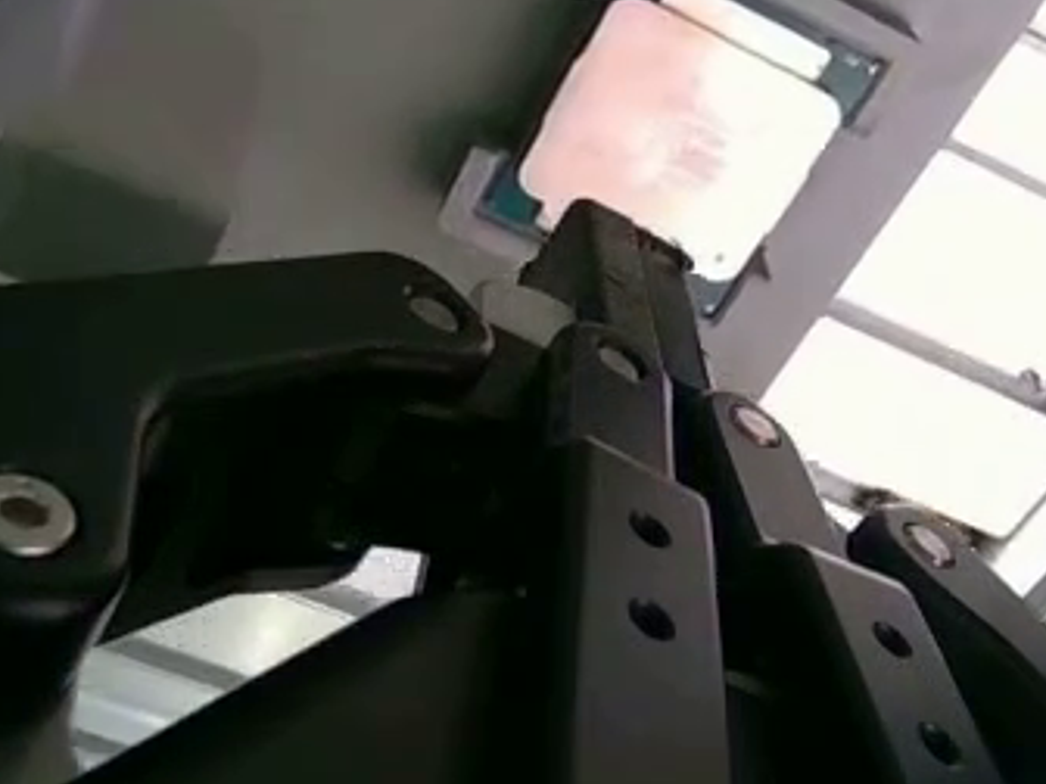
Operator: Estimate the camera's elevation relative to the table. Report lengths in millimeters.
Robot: 207 mm.
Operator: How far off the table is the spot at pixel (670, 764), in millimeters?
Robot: 160 mm.
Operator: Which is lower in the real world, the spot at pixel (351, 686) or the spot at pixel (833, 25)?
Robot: The spot at pixel (833, 25).
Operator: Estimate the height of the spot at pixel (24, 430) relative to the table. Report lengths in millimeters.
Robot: 146 mm.
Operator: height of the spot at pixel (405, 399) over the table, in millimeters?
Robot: 119 mm.
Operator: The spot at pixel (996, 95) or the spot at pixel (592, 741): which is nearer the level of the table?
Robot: The spot at pixel (996, 95).
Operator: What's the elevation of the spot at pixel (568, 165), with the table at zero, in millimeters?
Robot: 18 mm.
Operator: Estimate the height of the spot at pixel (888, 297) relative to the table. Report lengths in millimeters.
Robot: 0 mm.
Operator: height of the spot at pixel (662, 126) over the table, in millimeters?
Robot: 18 mm.
